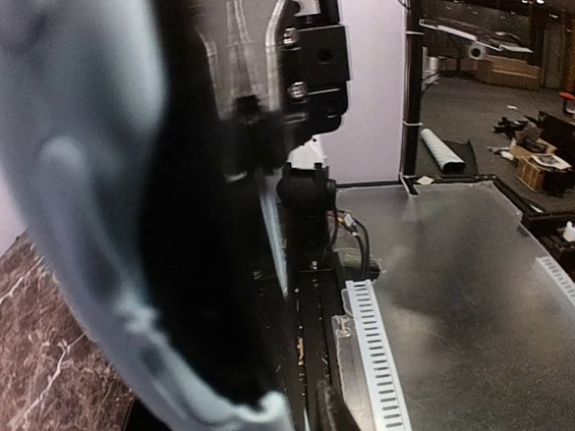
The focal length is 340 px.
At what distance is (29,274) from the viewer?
1.806 ft

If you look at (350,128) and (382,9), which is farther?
(350,128)

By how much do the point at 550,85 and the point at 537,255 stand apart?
5.55 metres

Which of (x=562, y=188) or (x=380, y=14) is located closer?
(x=380, y=14)

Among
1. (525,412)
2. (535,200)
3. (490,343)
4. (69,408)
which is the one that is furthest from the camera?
(535,200)

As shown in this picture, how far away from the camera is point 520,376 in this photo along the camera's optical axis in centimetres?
31.9

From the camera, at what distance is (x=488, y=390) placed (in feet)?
1.03

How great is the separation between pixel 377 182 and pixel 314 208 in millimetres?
331

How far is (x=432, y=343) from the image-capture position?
1.278ft

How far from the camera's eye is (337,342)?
0.41 m

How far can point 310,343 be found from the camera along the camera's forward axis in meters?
0.41

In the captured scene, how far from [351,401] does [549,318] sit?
335mm

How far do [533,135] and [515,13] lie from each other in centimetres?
224.7

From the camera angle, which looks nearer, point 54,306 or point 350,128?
point 54,306

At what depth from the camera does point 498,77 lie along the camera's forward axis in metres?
4.62

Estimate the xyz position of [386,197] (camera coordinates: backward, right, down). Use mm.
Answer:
(-732, 221, -40)

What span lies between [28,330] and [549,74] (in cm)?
626.2

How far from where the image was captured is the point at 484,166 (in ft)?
9.32

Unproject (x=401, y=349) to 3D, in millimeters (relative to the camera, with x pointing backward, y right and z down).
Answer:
(-389, 145, 169)

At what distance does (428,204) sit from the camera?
699 millimetres

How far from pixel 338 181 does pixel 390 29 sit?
1.215 feet

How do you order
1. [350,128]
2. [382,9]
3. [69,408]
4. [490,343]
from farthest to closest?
1. [350,128]
2. [382,9]
3. [490,343]
4. [69,408]

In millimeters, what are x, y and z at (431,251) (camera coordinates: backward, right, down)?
(-554, 252, 63)
